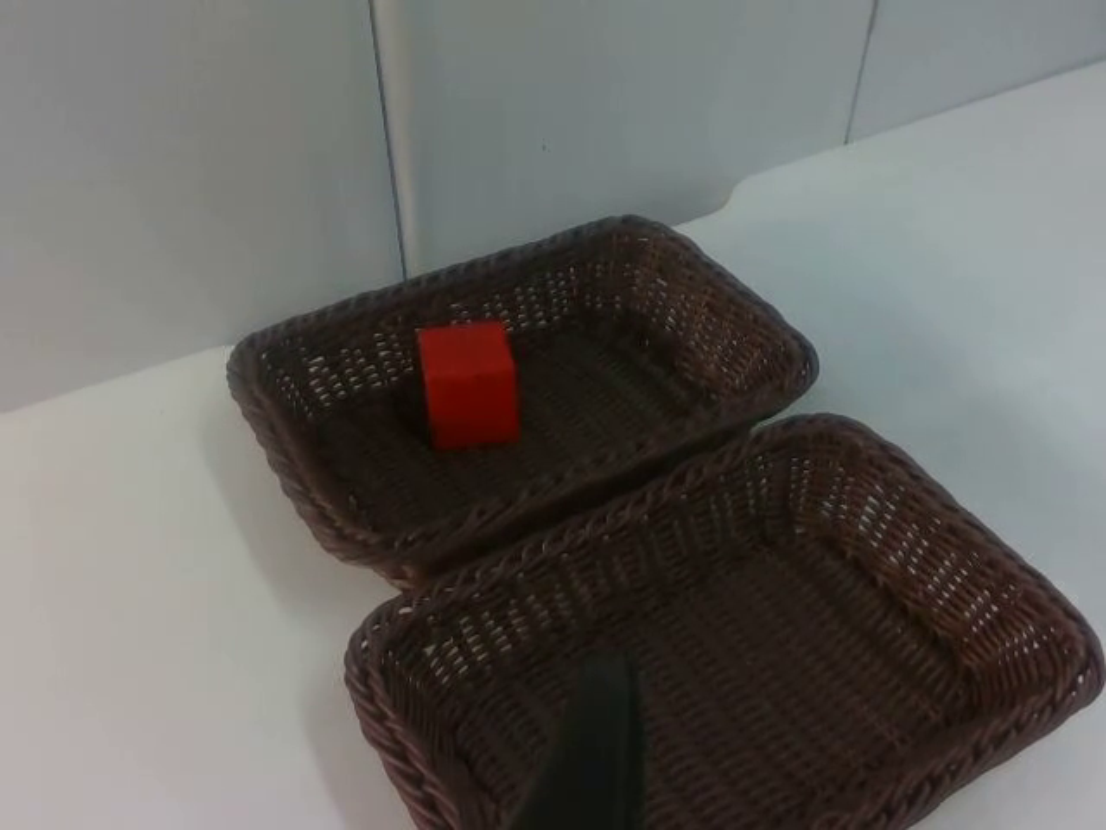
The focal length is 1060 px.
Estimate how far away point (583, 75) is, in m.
0.702
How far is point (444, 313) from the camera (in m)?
0.635
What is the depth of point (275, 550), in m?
0.571
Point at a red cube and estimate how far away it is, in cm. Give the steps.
Pixel: (469, 383)
Edges: (462, 324), (477, 444)
Size in pixels = √((477 − 462)² + (444 − 324)²) = 121 px
Physical size ≈ 6.8 cm
Distance from the camera = focal length × physical size ÷ size in pixels = 1060 × 6.8 ÷ 121 = 59.6 cm
